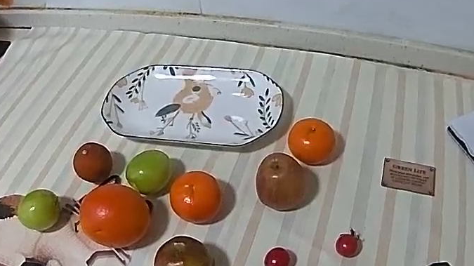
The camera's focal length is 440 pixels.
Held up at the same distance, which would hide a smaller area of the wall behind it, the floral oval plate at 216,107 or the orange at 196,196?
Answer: the orange
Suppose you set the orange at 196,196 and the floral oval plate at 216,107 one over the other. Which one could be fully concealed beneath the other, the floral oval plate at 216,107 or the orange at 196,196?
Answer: the orange
